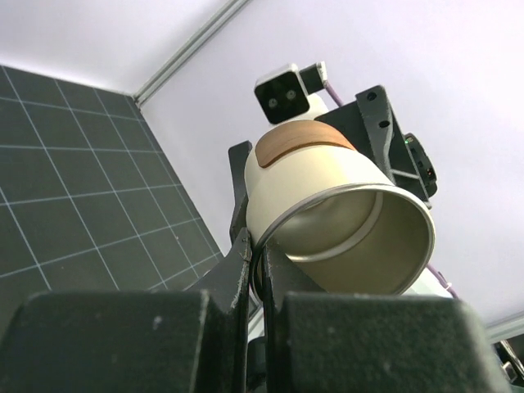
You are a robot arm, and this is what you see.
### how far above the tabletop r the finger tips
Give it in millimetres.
418 mm

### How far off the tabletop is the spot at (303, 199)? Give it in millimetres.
453 mm

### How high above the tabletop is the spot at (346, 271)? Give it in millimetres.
436 mm

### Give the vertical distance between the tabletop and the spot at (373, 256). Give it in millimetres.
452 mm

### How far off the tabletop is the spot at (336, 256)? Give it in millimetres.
434 mm

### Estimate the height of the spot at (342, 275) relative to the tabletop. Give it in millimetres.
434 mm

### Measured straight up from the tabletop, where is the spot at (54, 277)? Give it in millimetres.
0 mm

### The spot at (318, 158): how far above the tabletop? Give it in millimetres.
462 mm

